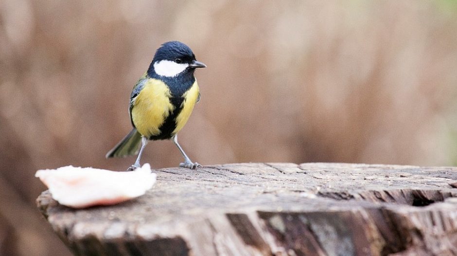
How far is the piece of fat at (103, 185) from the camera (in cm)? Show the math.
Edge pixels: (39, 179), (156, 176)
Physical size ≈ 6.2 cm
Size in the image = √((156 - 39)² + (179 - 176)²) = 117 px
Focal length ≈ 5990 px
Distance = focal length · physical size / size in the image = 5990 · 6.2 / 117 = 317.4 cm
